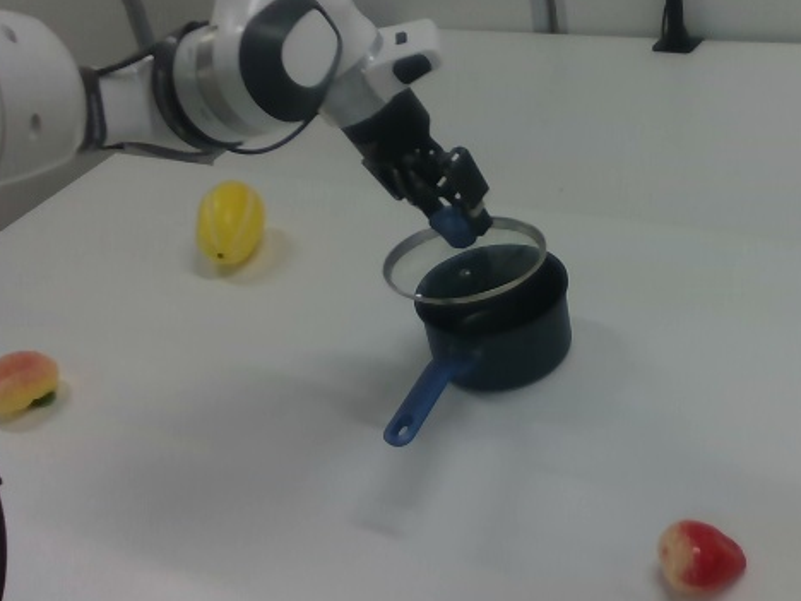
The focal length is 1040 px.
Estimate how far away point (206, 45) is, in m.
0.81
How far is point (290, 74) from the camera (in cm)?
80.0
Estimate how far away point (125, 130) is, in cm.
81.5
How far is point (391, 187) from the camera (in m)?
1.05
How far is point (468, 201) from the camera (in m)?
0.98
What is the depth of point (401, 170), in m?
1.00
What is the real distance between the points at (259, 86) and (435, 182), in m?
0.24
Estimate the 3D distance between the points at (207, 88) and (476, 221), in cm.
30.7
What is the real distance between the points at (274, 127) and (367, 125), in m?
0.12
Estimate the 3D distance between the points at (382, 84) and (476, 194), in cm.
14.3
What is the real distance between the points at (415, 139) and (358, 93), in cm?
7.5
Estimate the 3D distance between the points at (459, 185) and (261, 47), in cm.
24.2
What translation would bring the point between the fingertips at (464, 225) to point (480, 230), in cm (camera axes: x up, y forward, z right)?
-0.6, -3.4, 1.7
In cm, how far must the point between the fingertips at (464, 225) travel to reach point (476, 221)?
4.1
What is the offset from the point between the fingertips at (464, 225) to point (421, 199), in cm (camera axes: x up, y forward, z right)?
2.6, -0.3, -4.3
